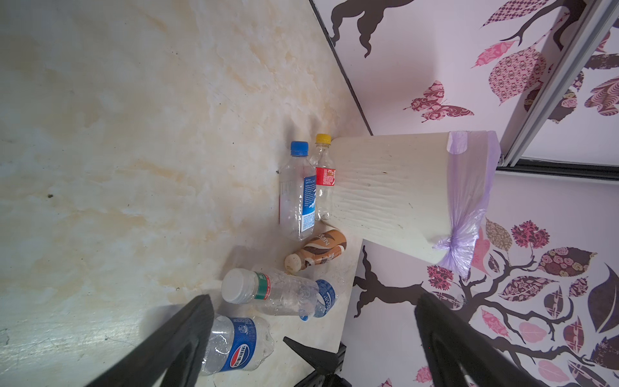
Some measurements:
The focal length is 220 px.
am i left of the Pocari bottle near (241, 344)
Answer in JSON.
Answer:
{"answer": false}
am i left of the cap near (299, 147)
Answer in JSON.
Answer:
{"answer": false}
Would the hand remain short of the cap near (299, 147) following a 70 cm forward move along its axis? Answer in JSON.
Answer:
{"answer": false}
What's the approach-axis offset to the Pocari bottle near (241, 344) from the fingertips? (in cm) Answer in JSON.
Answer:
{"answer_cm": 10.1}
